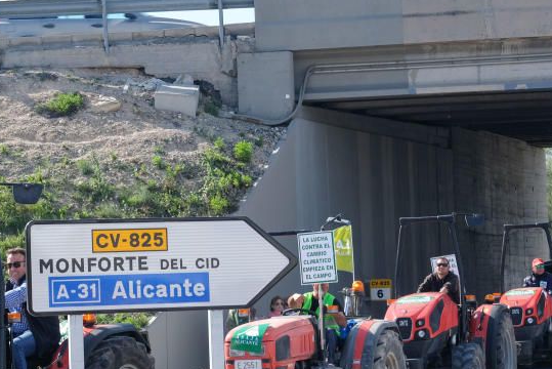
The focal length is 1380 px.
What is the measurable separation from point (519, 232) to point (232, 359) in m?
37.1

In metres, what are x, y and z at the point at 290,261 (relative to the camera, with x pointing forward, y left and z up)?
(9.13, -0.09, -0.51)

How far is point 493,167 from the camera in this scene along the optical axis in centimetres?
4611

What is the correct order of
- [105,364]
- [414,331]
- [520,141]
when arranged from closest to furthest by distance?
[105,364]
[414,331]
[520,141]

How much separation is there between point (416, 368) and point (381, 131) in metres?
19.2

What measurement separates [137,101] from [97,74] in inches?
57.2

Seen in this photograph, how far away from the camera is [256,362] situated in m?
14.8

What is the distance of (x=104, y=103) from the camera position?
1226 inches

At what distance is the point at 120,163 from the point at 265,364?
15.4 meters

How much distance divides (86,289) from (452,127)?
112 feet

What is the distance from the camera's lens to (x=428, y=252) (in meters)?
41.2

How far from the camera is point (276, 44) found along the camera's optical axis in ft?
102

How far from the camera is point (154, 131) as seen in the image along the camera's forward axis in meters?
31.1

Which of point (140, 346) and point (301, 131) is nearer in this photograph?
point (140, 346)

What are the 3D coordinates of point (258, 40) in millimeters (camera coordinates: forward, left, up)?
(31314, 397, 3254)

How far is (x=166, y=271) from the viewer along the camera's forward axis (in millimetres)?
9289

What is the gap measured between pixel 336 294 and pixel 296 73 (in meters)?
5.21

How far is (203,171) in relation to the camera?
29.7 metres

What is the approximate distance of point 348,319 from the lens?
17.0 meters

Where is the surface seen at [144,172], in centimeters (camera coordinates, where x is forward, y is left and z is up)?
(2936, 280, 25)

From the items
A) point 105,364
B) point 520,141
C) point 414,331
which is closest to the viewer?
point 105,364

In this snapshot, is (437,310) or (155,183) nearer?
(437,310)

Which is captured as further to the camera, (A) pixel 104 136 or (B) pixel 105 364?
(A) pixel 104 136
